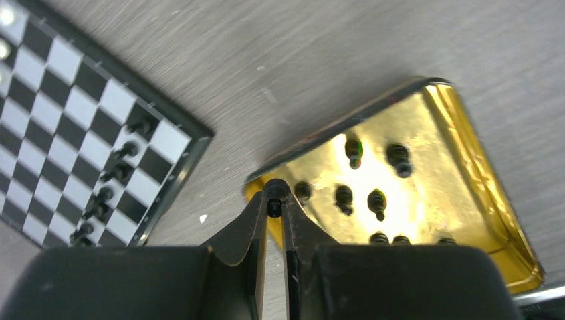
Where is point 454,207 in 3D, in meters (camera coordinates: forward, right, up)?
(0.252, 0.150, -0.042)

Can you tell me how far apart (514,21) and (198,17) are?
24.4cm

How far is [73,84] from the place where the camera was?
280 millimetres

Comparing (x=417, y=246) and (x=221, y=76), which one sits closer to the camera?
(x=417, y=246)

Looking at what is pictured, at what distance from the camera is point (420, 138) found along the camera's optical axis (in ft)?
0.787

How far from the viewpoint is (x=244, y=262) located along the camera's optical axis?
67 mm

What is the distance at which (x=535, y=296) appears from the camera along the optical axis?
0.862 ft

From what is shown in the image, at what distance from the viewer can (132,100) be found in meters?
0.272

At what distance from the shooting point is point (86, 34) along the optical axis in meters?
0.278

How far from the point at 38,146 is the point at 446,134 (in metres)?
0.410

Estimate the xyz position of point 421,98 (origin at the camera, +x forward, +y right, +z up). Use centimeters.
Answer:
(23.0, 11.0, 4.9)

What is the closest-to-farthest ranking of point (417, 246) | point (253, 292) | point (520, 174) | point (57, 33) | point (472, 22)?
point (417, 246) < point (253, 292) < point (472, 22) < point (520, 174) < point (57, 33)

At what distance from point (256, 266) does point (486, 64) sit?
0.232 meters

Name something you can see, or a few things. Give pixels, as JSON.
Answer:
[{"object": "gold tray", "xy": [461, 133]}]

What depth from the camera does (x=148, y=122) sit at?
27.4 cm

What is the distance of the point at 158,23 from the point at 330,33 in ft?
0.512

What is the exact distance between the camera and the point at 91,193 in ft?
1.041

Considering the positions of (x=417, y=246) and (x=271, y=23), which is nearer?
(x=417, y=246)
